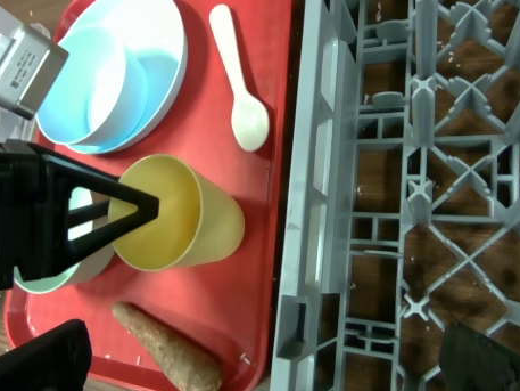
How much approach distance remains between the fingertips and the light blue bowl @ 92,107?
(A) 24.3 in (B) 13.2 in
B
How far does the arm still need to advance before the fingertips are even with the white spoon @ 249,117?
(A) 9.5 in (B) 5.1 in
A
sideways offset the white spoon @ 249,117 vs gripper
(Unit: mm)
15 mm to the left
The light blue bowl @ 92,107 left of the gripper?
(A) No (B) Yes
B
